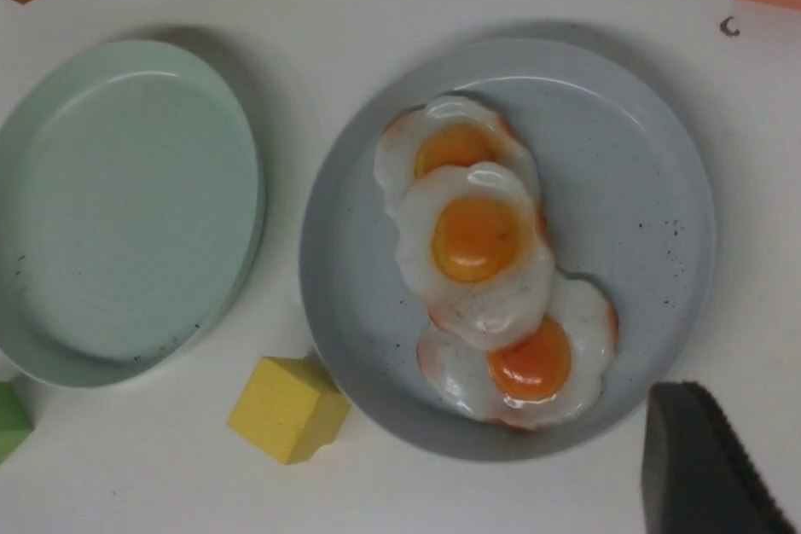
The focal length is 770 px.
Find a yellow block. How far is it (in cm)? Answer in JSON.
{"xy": [287, 407], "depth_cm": 33.4}
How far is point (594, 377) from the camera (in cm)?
32.0
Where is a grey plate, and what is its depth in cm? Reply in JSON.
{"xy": [645, 190], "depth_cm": 33.1}
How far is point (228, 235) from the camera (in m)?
0.40
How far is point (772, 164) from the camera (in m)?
0.32
